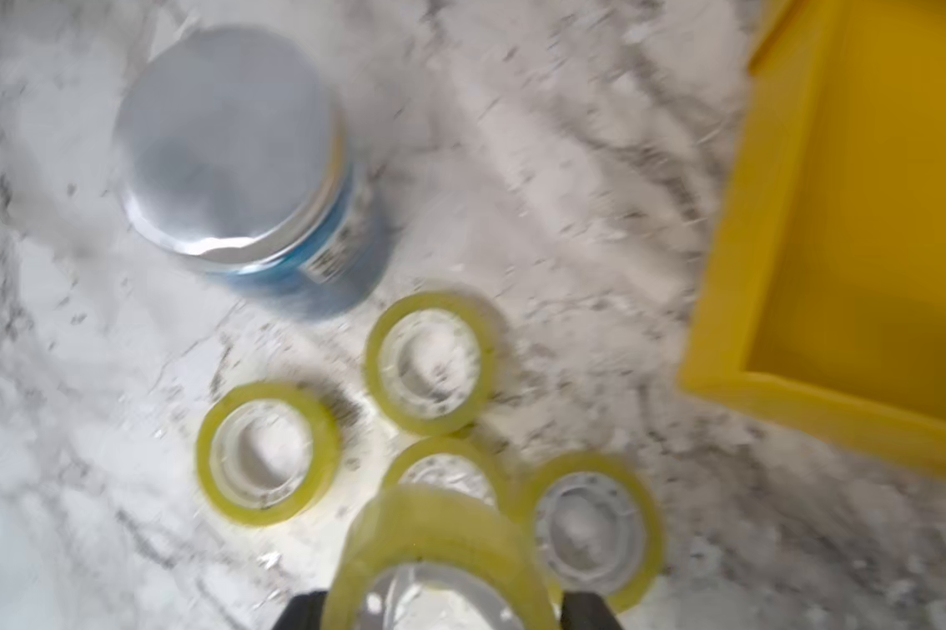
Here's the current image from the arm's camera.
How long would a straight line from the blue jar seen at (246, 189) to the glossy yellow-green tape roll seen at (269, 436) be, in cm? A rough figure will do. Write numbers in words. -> Ten centimetres.
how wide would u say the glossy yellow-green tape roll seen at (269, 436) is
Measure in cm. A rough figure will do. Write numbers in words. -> Five centimetres.
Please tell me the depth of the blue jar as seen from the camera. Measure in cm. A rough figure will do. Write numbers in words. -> Fourteen centimetres.
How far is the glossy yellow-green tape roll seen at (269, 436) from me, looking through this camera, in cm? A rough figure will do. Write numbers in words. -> Twenty-one centimetres.
